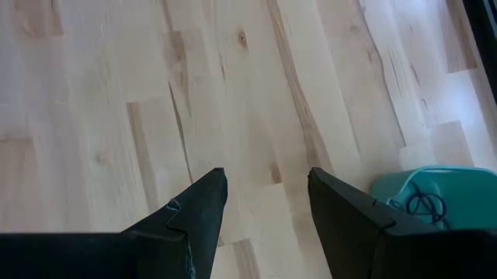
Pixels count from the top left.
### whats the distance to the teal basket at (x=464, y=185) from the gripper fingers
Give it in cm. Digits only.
24.1

